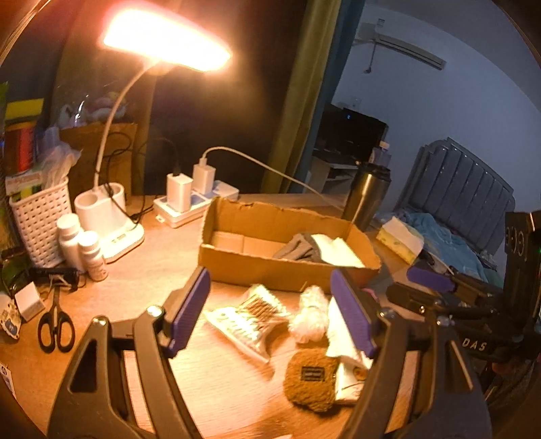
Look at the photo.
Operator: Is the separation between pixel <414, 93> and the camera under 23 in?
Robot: No.
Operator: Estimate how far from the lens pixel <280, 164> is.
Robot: 39.5 in.
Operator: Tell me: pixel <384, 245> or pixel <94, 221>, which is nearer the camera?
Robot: Pixel <94, 221>.
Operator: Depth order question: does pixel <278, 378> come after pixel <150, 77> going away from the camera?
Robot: No.
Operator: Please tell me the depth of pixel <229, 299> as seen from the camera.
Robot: 9.8 in.
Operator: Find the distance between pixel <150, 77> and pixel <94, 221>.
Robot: 12.5 in.
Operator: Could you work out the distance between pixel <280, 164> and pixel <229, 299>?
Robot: 33.3 in.
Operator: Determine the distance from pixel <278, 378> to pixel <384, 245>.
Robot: 16.6 in.
